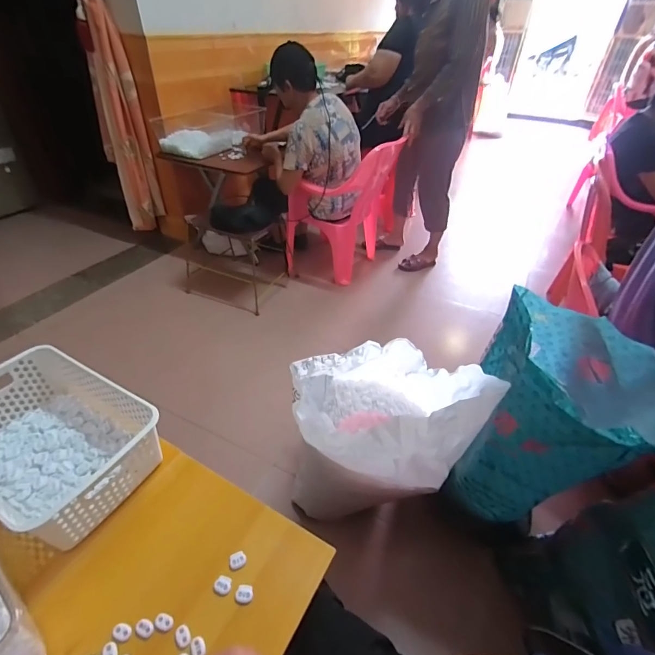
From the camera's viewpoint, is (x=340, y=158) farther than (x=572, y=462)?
Yes

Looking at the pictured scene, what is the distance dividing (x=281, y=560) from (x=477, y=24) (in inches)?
71.48

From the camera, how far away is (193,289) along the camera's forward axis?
1.868m

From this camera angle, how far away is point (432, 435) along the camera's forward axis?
2.229ft

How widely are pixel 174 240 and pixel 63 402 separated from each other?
1817 mm

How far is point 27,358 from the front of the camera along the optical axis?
2.086 feet

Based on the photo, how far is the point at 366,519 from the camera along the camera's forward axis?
3.327 feet

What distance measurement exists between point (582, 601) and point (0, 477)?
103.9 cm

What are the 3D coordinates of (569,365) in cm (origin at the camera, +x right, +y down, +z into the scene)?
(54.6, 8.8, 86.0)

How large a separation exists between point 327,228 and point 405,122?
557 millimetres

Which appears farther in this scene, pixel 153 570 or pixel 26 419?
pixel 26 419

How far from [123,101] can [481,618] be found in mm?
2423

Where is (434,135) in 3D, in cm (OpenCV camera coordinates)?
(48.5, -86.6, 174.9)

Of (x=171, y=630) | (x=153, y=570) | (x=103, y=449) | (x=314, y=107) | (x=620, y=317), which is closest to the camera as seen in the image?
(x=171, y=630)

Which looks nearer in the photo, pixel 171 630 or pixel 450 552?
pixel 171 630

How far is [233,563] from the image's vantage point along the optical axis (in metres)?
0.497

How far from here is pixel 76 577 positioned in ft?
1.581

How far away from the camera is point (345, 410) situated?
105.5 centimetres

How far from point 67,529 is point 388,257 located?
1.942 meters

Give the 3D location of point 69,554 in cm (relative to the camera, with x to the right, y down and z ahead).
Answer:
(-35.3, 31.0, 50.0)

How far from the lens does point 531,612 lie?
0.791 m

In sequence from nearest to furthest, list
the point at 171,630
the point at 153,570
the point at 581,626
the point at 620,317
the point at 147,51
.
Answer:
the point at 171,630, the point at 153,570, the point at 581,626, the point at 620,317, the point at 147,51

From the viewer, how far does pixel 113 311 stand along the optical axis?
1.815 metres
